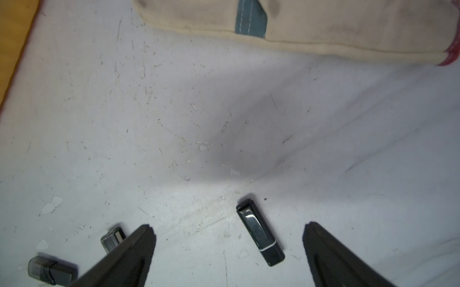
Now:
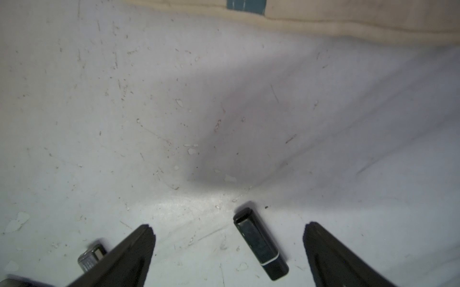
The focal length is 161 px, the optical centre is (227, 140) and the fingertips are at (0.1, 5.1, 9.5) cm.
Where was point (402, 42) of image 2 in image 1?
[379, 60]
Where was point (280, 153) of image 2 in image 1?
[278, 151]
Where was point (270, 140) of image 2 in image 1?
[269, 140]
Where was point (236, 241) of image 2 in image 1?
[239, 229]
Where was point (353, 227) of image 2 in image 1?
[343, 220]
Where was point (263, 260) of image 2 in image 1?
[262, 246]
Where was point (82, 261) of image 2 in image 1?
[104, 241]
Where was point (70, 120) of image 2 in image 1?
[104, 119]
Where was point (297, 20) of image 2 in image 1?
[291, 42]
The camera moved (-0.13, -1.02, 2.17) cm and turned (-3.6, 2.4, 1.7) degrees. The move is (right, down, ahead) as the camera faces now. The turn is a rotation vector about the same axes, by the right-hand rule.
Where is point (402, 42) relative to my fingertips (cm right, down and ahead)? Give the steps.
Match in image 1: (379, 60)
Lens distortion: small
With the camera's turn undone = (379, 60) rotated by (3.6, -2.4, -1.7) degrees = (369, 46)
Parallax in x = 369 - 402 = -33 px
Pixels from centre = 369 - 227 = 142 px
Depth = (focal length * move right - pixels from centre * move ahead) / parallax = (161 * (-0.13) - 142 * 2.17) / (-33) = (-20.93 - 308.14) / (-33) = -329.07 / (-33) = 10.0 cm
Right of the camera ≈ 10.9 cm
Down from the camera ≈ -5.7 cm
Offset = (right, down, depth) - fingertips = (10.9, -5.7, 10.0) - (0.1, 5.1, 9.5) = (10.8, -10.8, 0.5) cm
Would closing now pinch that exact spot? no
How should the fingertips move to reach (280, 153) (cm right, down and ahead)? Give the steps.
Match in image 1: (278, 151)
Lens distortion: small
With the camera's turn undone = (278, 151) rotated by (3.6, -2.4, -1.7) degrees = (271, 139)
Parallax in y = 139 - 153 = -14 px
Pixels from centre = 139 - 140 = -1 px
Depth = (focal length * move down - pixels from centre * move ahead) / parallax = (161 * (-1.02) - (-1) * 2.17) / (-14) = (-164.22 - (-2.17)) / (-14) = -162.05 / (-14) = 11.6 cm
Right of the camera = (x - centre x) * depth / focal length = (280 - 227) * 11.6 / 161 = 3.8 cm
Down from the camera = (y - centre y) * depth / focal length = (153 - 140) * 11.6 / 161 = 0.9 cm
Offset = (right, down, depth) - fingertips = (3.8, 0.9, 11.6) - (0.1, 5.1, 9.5) = (3.7, -4.2, 2.1) cm
Would closing now pinch that exact spot? no
